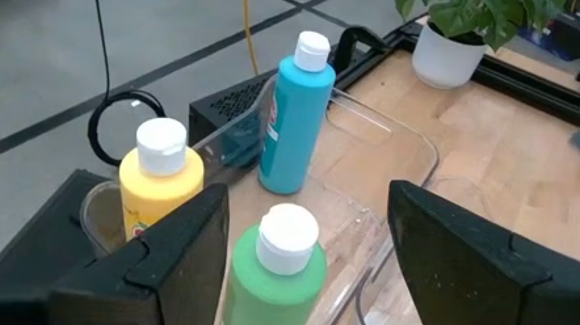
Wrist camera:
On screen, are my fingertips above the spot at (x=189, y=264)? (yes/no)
Yes.
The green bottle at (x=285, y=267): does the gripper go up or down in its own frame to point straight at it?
Down.
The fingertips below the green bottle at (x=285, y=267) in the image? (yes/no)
No.
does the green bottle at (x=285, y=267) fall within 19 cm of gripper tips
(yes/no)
Yes.
